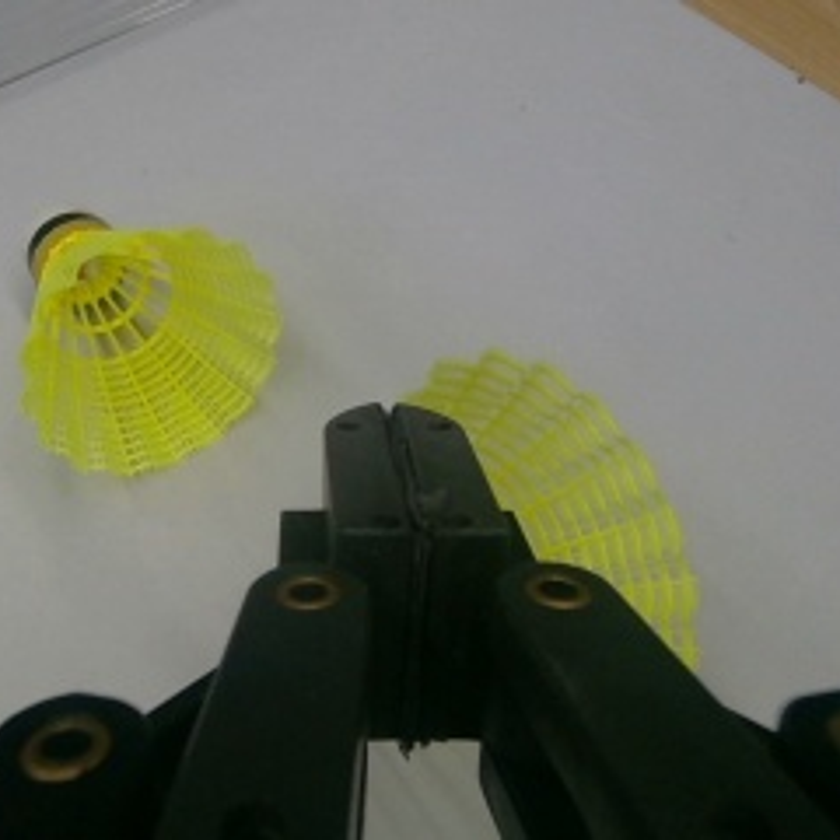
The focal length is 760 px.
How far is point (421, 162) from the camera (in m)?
0.255
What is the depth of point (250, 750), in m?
0.054
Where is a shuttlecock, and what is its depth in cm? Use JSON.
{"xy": [148, 355], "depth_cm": 21.4}
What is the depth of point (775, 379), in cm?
21.2
